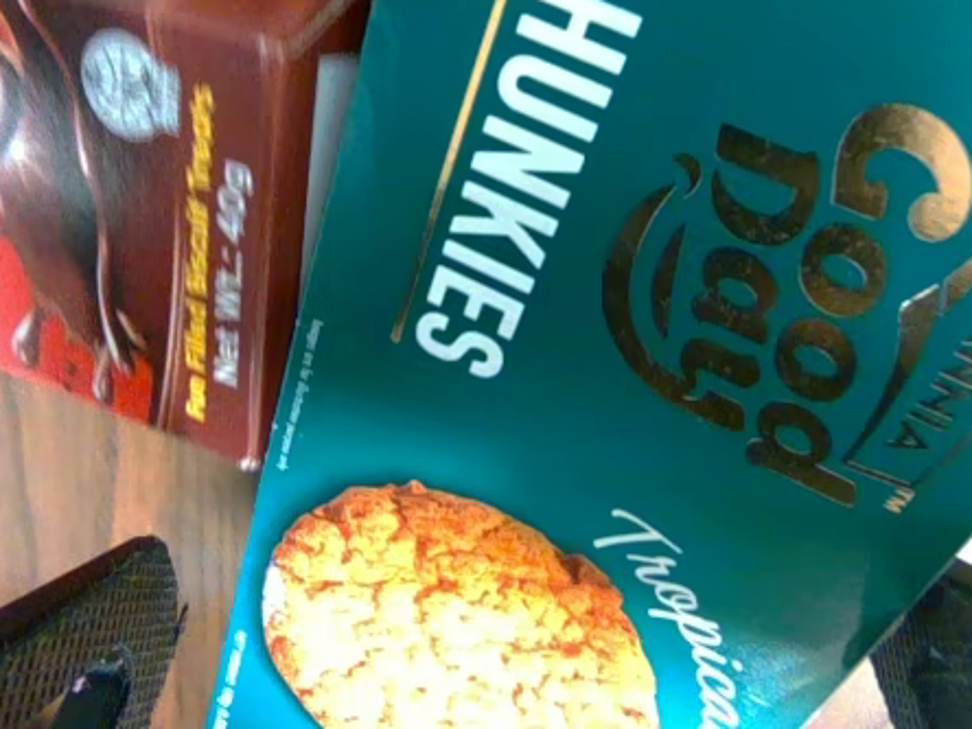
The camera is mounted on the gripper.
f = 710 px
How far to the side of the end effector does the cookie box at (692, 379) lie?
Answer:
right: 1.9 cm
